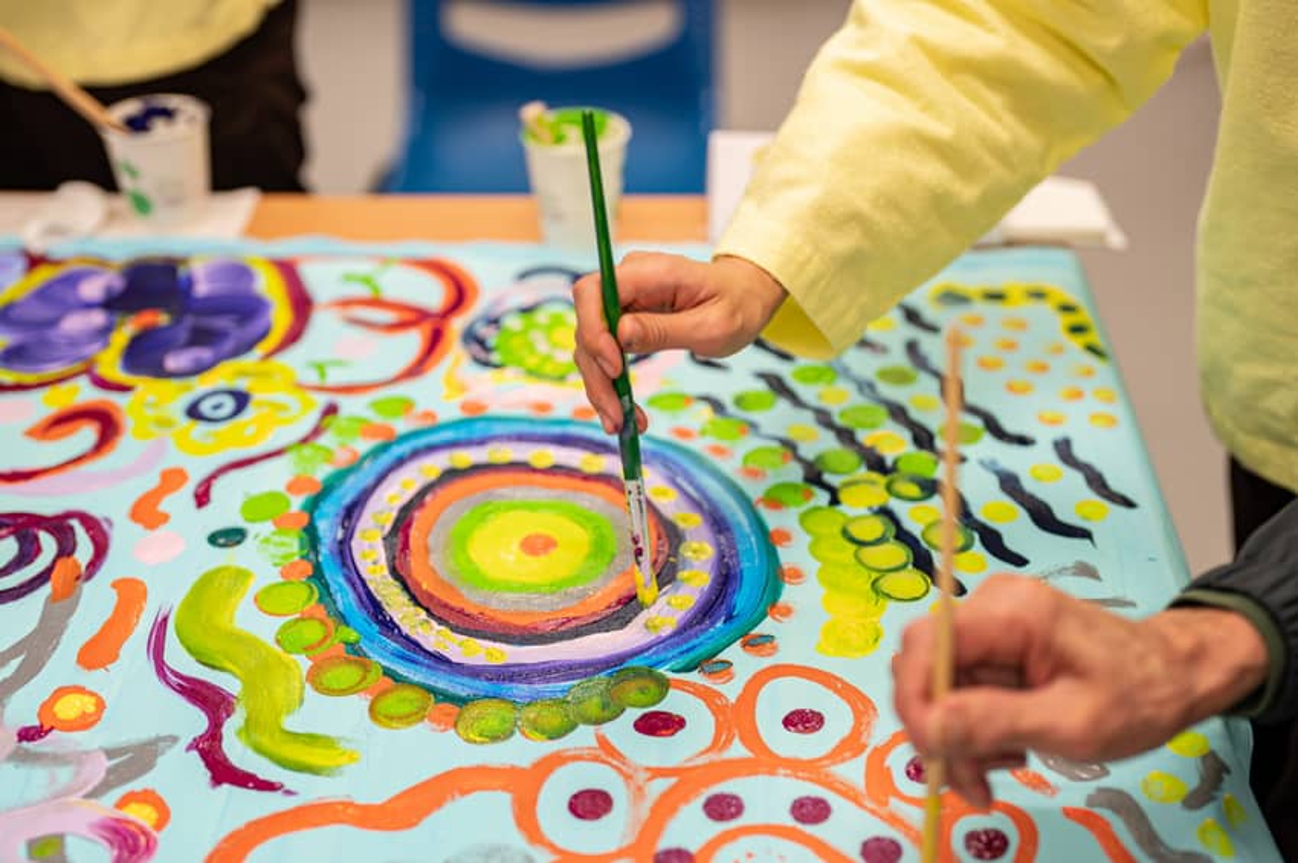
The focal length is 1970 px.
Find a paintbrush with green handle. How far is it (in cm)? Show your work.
Pixel: (619, 382)
Opposite edges: (587, 112), (646, 607)
Apparent span = √((646 - 587)² + (607 - 112)²) = 499 px
Real span ≈ 26.0 cm
Distance from the camera = focal length · real span / apparent span = 1970 · 26.0 / 499 = 102.6 cm
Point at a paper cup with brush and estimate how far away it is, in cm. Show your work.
Pixel: (570, 170)
Opposite edges: (567, 107), (576, 249)
Apparent span = √((576 - 567)² + (249 - 107)²) = 142 px
Real span ≈ 9.9 cm
Distance from the camera = focal length · real span / apparent span = 1970 · 9.9 / 142 = 137.3 cm
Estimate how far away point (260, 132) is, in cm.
157.2
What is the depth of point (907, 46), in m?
1.080
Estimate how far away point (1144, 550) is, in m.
1.065
